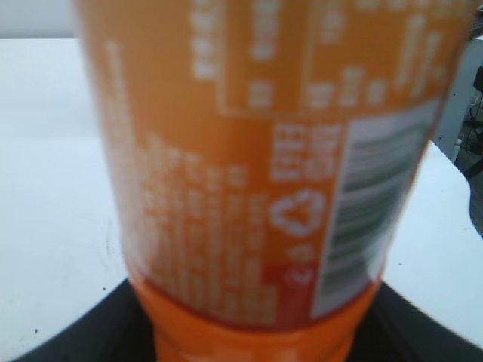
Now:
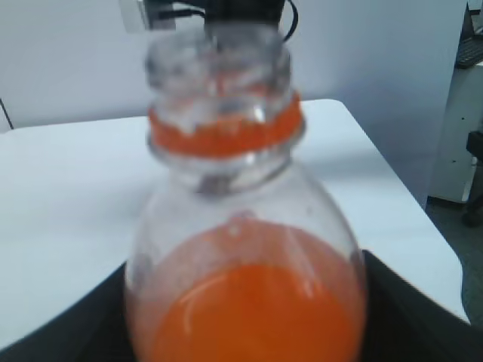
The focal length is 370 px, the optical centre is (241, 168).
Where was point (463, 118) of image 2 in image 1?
[454, 94]
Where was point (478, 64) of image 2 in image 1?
[477, 38]
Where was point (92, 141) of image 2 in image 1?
[62, 56]
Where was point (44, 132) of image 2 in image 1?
[8, 44]
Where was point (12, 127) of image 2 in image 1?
out of view
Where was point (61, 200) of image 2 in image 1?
[19, 104]
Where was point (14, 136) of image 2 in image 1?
out of view
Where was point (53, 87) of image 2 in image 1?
out of view
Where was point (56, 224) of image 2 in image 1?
[11, 126]
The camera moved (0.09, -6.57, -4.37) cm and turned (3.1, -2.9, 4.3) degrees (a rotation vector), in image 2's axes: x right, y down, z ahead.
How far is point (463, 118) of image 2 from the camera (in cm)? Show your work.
Same point in image 1: (454, 94)
Lens distortion: small
Without the rotation = (454, 94) rotated by (-3.1, 2.9, -4.3) degrees = (472, 96)
Parallax in y = 96 − 118 = -22 px
Pixels from centre = 96 − 168 = -72 px
Depth = (focal length × move down − pixels from centre × move ahead) ÷ parallax = (370 × (-6.57) − (-72) × (-4.37)) ÷ (-22) = (-2430.9 − 314.64) ÷ (-22) = -2745.54 ÷ (-22) = 124.8 cm
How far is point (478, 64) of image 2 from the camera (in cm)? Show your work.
Same point in image 1: (477, 38)
Lens distortion: small
Without the rotation = (477, 38) rotated by (-3.1, 2.9, -4.3) degrees = (489, 38)
Parallax in y = 38 − 64 = -26 px
Pixels from centre = 38 − 168 = -130 px
Depth = (focal length × move down − pixels from centre × move ahead) ÷ parallax = (370 × (-6.57) − (-130) × (-4.37)) ÷ (-26) = (-2430.9 − 568.1) ÷ (-26) = -2999 ÷ (-26) = 115.3 cm
